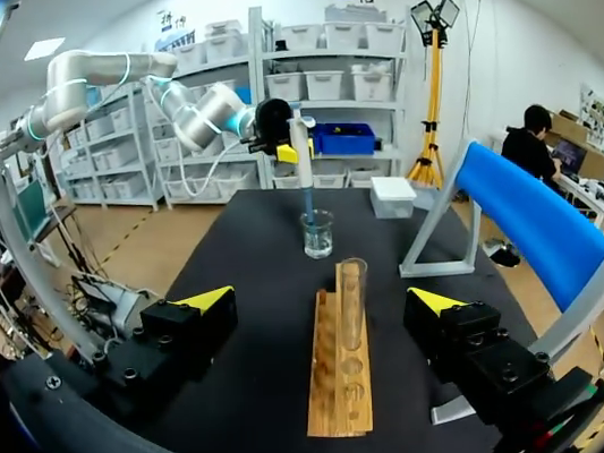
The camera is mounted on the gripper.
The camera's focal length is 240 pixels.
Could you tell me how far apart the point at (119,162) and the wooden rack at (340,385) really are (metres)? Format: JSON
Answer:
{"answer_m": 3.09}
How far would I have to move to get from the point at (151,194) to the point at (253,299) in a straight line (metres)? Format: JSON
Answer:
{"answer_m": 2.51}
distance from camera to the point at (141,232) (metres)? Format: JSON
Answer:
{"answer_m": 2.01}
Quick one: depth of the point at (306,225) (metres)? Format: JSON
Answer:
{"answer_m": 0.45}
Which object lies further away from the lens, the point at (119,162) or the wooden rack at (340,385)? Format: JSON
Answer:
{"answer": "point at (119,162)"}
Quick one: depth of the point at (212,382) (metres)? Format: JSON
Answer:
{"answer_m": 0.28}
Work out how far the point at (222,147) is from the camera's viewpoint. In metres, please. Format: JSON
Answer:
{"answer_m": 2.10}
